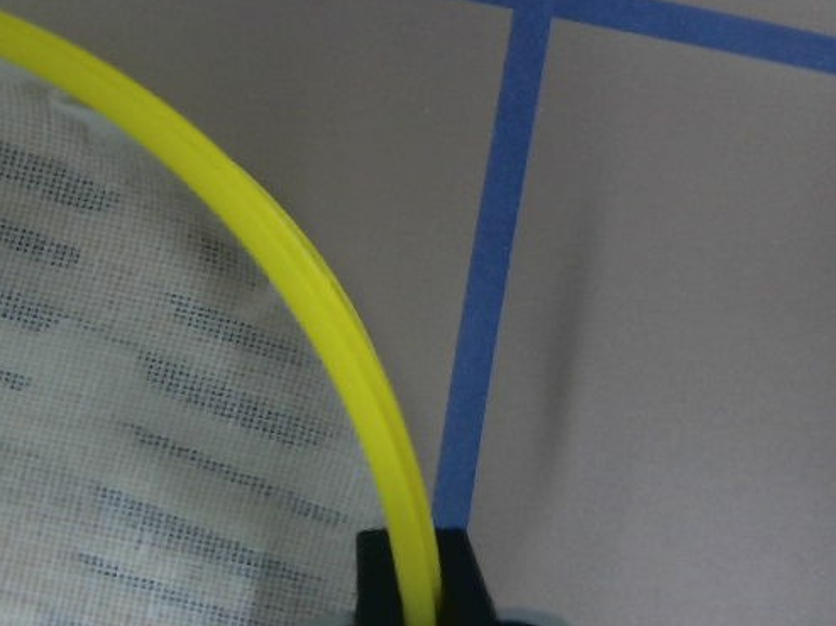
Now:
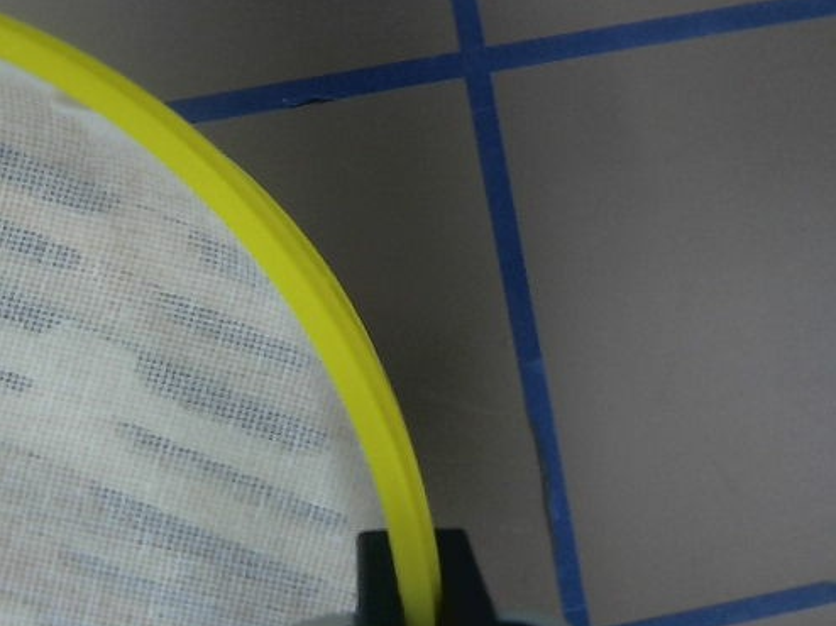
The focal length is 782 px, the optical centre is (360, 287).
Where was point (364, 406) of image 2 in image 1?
moved
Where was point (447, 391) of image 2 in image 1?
out of view
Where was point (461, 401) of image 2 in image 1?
out of view
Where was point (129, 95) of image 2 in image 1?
moved
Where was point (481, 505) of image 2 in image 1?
out of view
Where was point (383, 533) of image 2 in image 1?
moved
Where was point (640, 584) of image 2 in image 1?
out of view
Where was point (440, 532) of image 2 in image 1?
on the gripper
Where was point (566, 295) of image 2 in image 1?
out of view
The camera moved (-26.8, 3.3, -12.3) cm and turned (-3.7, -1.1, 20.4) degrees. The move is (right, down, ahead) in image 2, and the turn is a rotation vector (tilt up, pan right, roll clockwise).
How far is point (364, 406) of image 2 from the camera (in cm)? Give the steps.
Same point in image 1: it moved, so can't triangulate
Depth by eye ≈ 12.6 cm
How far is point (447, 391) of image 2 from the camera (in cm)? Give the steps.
Same point in image 1: out of view, so can't triangulate
Depth by eye ≈ 31.1 cm
